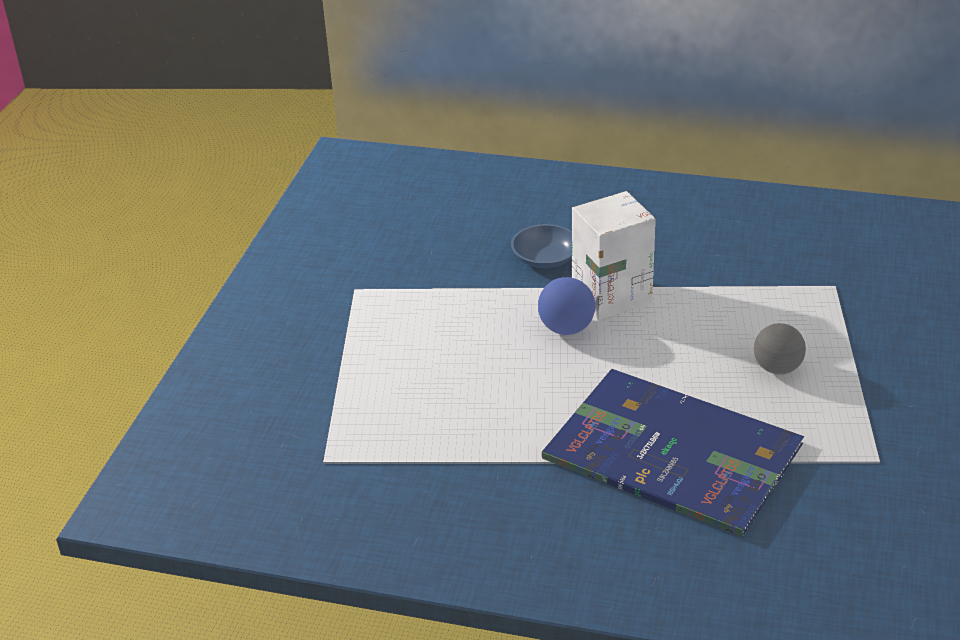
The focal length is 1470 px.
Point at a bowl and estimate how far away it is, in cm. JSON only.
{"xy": [543, 245], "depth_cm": 185.2}
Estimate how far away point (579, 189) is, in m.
1.958
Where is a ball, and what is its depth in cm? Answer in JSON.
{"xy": [566, 306], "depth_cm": 166.4}
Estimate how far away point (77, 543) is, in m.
1.481
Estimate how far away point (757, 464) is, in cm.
151.1
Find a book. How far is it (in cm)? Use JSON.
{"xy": [675, 450], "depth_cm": 153.2}
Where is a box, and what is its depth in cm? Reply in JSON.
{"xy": [614, 253], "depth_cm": 167.7}
